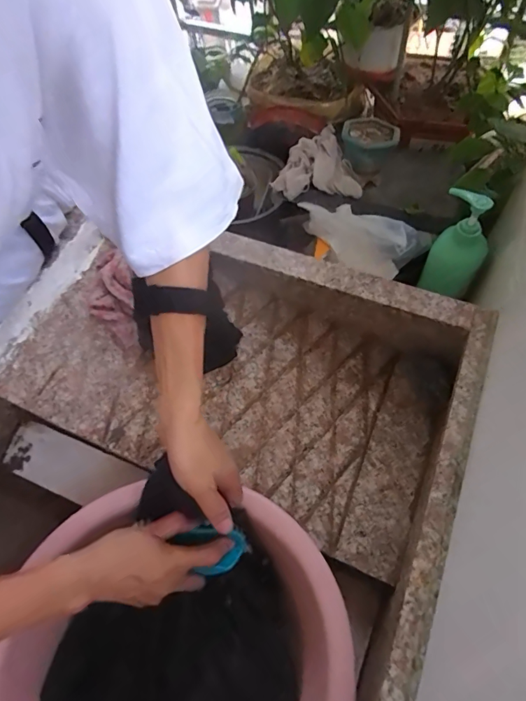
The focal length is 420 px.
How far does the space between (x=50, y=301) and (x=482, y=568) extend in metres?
0.617

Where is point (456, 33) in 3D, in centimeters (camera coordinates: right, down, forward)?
(34.5, -56.4, 75.5)

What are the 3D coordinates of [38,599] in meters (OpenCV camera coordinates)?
(-0.186, 0.207, 0.355)

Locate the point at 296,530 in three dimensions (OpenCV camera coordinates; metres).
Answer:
(0.037, 0.197, 0.456)

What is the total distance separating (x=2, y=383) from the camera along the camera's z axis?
0.517 meters

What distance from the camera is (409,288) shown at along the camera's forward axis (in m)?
0.508

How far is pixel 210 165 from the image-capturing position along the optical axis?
13.47 inches

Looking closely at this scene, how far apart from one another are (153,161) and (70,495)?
46.8cm

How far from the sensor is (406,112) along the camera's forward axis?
81.5 centimetres

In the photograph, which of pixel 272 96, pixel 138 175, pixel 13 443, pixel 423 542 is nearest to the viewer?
pixel 138 175

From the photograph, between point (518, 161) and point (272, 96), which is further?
point (272, 96)

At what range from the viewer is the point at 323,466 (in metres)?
0.515

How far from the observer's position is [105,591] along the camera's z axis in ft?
1.268

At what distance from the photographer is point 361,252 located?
0.645 m

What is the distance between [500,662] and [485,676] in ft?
0.075

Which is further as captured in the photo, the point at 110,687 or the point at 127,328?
the point at 127,328

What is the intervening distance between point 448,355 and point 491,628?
1.007 ft

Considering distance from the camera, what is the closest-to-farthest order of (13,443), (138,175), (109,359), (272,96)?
(138,175) < (109,359) < (13,443) < (272,96)

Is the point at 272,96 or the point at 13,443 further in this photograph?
the point at 272,96

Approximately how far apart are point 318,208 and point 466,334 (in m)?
0.323

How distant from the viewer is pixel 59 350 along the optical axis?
54.5 cm

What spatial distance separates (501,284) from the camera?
1.667ft

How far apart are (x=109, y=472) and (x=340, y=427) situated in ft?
1.072
